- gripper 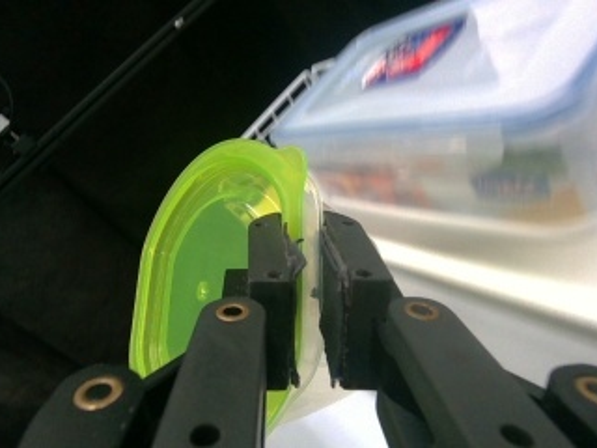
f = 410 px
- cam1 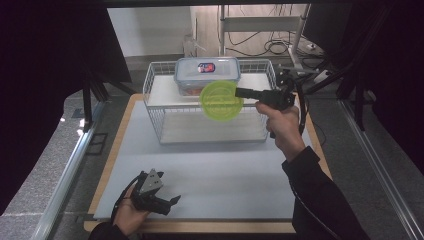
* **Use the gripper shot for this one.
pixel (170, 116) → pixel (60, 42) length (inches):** 13
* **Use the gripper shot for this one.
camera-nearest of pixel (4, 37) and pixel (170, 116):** pixel (4, 37)
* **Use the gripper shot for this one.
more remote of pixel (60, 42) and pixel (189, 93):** pixel (189, 93)
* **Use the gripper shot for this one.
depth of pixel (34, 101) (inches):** 38
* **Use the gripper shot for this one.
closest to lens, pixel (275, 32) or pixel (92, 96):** pixel (92, 96)
